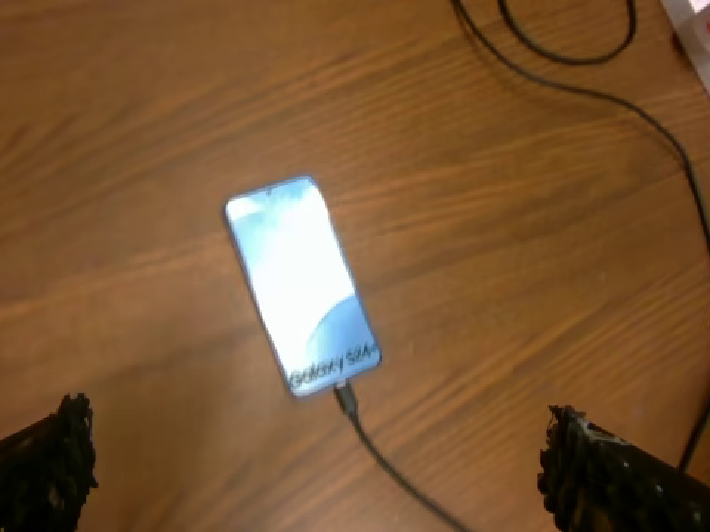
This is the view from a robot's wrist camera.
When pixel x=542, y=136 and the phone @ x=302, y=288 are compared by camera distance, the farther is pixel x=542, y=136.
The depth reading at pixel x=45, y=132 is 34.1 centimetres.
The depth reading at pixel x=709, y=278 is 47.5 centimetres.
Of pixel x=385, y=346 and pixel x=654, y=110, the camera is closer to pixel x=385, y=346.
